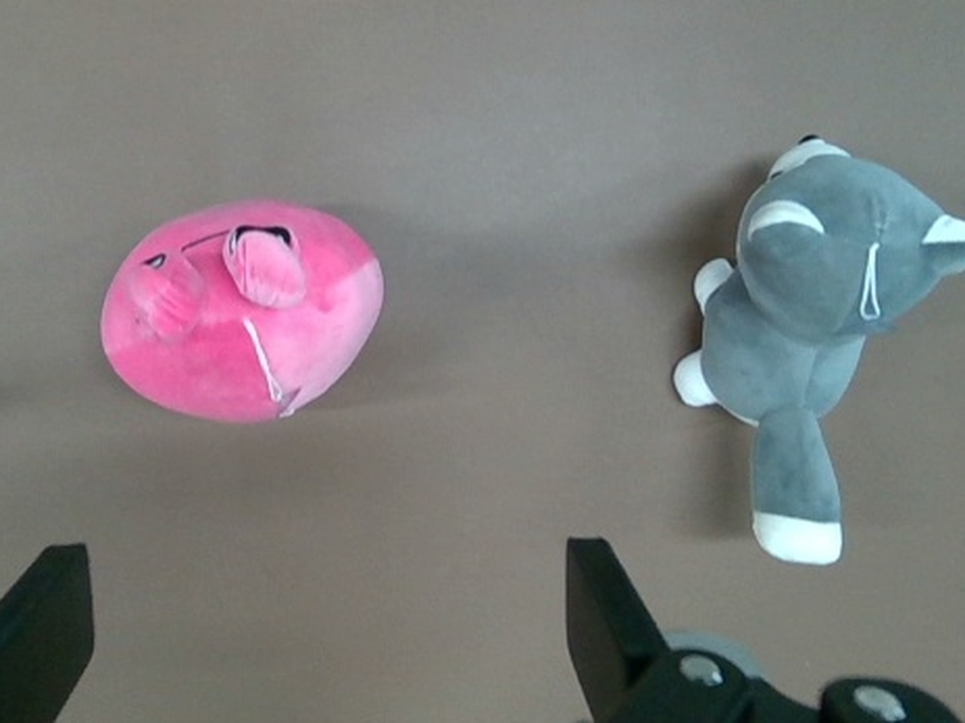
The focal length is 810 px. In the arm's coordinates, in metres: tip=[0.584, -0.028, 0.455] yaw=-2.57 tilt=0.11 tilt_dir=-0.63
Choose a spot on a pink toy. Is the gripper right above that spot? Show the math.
Pink toy: pixel (244, 309)
Spot straight below the gripper: (388, 332)
Gap right in the picture ≈ -0.079 m
Gap up in the picture ≈ 0.029 m
Picture right, in the arm's axes = (cos(yaw), sin(yaw)) = (cos(-2.57), sin(-2.57)) = (-0.841, -0.541)
Picture up, in the arm's axes = (-sin(yaw), cos(yaw)) = (0.541, -0.841)
Move = gap right * picture right + gap up * picture up = -0.079 * (-0.841, -0.541) + 0.029 * (0.541, -0.841) = (0.082, 0.018) m
New position = tip + move = (0.584, -0.028) + (0.082, 0.018) = (0.666, -0.010) m
Distance to move = sqrt(0.082^2 + 0.018^2) = 0.084 m
Lined up (within 0.02 m)? 0.084 >= 0.02, so no
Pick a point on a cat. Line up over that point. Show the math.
Cat: pixel (828, 323)
Spot straight below the gripper: (388, 332)
Gap right in the picture ≈ 0.273 m
Gap up in the picture ≈ 0.014 m
Picture right, in the arm's axes = (cos(yaw), sin(yaw)) = (cos(-2.57), sin(-2.57)) = (-0.841, -0.541)
Picture up, in the arm's axes = (-sin(yaw), cos(yaw)) = (0.541, -0.841)
Move = gap right * picture right + gap up * picture up = 0.273 * (-0.841, -0.541) + 0.014 * (0.541, -0.841) = (-0.222, -0.159) m
New position = tip + move = (0.584, -0.028) + (-0.222, -0.159) = (0.362, -0.187) m
Distance to move = sqrt((-0.222)^2 + (-0.159)^2) = 0.273 m
Lined up before moving (within 0.02 m)? 0.273 >= 0.02, so no
